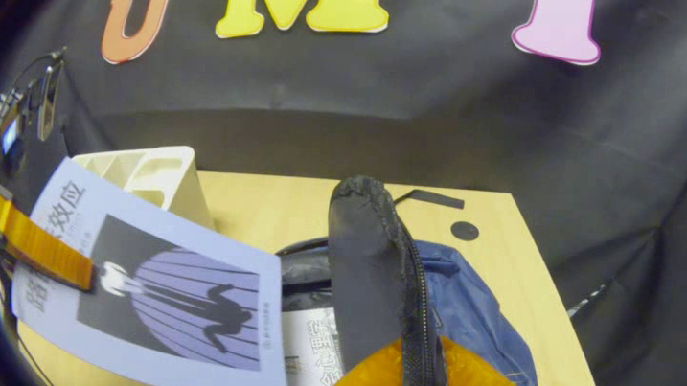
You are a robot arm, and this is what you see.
sensor-to-spot at column 580, row 335 distance (m)	0.763
estimated depth of the spot at column 240, row 204 (m)	0.698
nearer item, the spot at column 611, row 217 vs the spot at column 586, row 96	spot at column 586, row 96
sensor-to-spot at column 355, row 160 distance (m)	0.701
depth to the spot at column 560, row 196 (m)	0.619
direct distance the spot at column 611, row 217–the spot at column 257, row 189 (m)	0.900
the spot at column 257, row 189 distance to camera (m)	0.741
